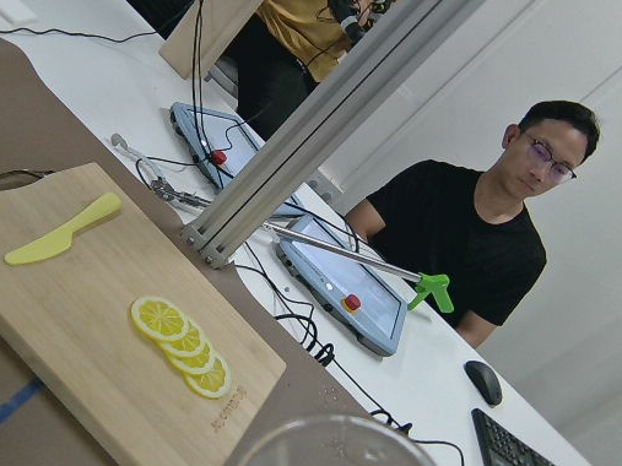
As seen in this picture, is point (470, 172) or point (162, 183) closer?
point (162, 183)

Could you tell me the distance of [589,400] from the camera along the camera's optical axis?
7.993 feet

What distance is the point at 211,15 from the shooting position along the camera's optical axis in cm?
123.8

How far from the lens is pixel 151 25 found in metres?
1.46

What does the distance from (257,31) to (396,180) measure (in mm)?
598

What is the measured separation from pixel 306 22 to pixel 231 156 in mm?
688

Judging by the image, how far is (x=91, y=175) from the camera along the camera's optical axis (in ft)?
2.07

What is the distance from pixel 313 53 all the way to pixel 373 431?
1514mm

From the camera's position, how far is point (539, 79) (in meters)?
2.31

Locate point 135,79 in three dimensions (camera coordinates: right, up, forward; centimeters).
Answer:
(-35.7, 31.4, 113.0)

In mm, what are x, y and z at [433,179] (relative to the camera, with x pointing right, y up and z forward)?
(330, 144, 1543)

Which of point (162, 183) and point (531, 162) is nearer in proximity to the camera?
point (162, 183)

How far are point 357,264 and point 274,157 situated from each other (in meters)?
0.61

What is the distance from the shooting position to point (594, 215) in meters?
2.43

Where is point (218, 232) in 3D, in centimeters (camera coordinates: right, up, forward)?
(-11.1, 0.1, 68.0)

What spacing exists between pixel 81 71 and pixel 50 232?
583mm

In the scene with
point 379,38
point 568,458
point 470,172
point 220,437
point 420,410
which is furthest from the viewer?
point 470,172

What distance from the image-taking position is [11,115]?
629 mm

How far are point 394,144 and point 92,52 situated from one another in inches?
65.23

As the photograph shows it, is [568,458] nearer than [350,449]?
No

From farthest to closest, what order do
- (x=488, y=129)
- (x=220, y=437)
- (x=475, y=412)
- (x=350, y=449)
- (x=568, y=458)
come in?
(x=488, y=129) → (x=568, y=458) → (x=475, y=412) → (x=220, y=437) → (x=350, y=449)

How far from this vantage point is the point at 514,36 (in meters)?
2.28

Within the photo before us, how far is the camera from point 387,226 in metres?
1.56
